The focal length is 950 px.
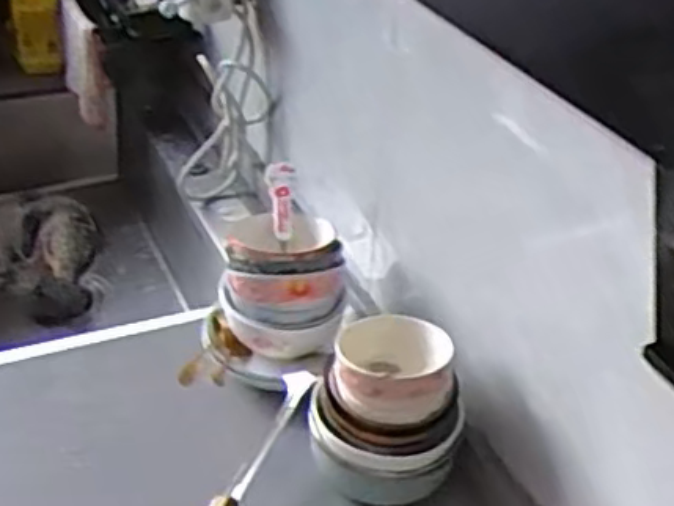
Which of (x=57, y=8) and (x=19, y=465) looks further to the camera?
(x=57, y=8)

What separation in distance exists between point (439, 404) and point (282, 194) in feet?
1.180

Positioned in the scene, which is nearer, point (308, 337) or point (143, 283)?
point (308, 337)

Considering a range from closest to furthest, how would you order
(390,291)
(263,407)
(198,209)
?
(263,407)
(390,291)
(198,209)

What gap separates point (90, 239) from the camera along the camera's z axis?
162.6cm

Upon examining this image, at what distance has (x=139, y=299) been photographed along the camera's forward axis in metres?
1.491

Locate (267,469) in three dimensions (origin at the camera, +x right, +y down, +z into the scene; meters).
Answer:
(-0.065, 0.204, 0.897)

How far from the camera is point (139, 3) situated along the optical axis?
154.5 cm

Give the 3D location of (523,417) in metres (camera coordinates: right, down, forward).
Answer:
(0.165, 0.145, 0.846)

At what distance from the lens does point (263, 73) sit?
1.330 m

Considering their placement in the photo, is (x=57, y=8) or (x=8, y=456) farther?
(x=57, y=8)

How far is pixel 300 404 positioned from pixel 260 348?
0.107m

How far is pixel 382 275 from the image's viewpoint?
4.024 feet

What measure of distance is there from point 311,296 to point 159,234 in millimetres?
623

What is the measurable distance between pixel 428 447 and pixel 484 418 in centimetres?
6.6

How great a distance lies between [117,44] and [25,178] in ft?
1.057

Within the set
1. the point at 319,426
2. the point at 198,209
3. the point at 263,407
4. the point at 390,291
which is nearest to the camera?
the point at 319,426

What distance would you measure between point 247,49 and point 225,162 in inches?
7.96

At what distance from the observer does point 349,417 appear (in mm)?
860

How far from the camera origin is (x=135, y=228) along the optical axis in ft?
5.180

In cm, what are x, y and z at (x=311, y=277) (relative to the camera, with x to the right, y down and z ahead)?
(-2.6, 2.5, 97.4)

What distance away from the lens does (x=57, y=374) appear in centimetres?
104.5

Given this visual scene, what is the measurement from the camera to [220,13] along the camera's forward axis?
1291mm
